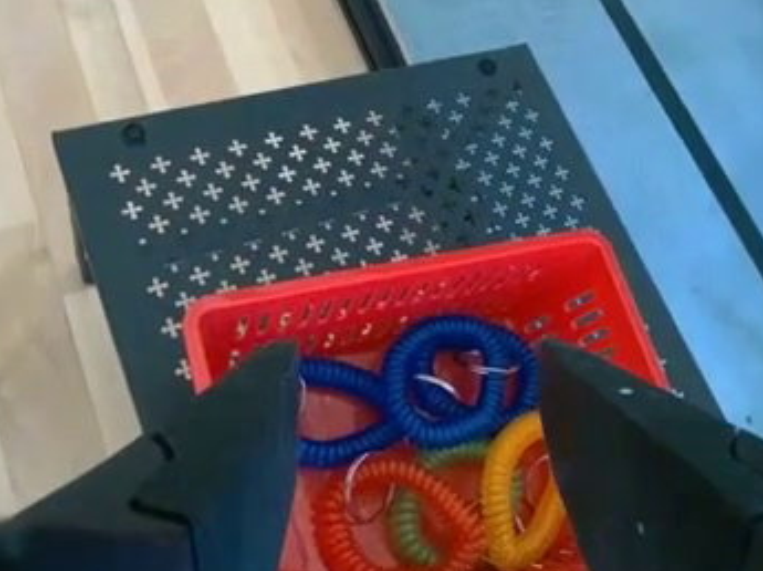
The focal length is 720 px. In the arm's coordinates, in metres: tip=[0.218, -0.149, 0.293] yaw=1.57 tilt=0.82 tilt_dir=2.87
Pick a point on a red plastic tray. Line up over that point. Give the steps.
Red plastic tray: pixel (538, 284)
Where the gripper would land: (219, 513)
Offset right in the image ≈ 0.095 m
Offset up in the image ≈ 0.073 m
Image right, in the arm's axes = (cos(yaw), sin(yaw)) = (cos(1.57), sin(1.57)) = (0.001, 1.000)
Image up, in the arm's axes = (-sin(yaw), cos(yaw)) = (-1.000, 0.001)
Move = offset right × image right + offset up × image up = 0.095 × (0.001, 1.000) + 0.073 × (-1.000, 0.001) = (-0.073, 0.095) m
New position = tip + move = (0.218, -0.149) + (-0.073, 0.095) = (0.145, -0.054) m
Length of the move = √((-0.073)² + 0.095²) = 0.120 m
Already lined up (within 0.02 m)? 0.120 ≥ 0.02, so no
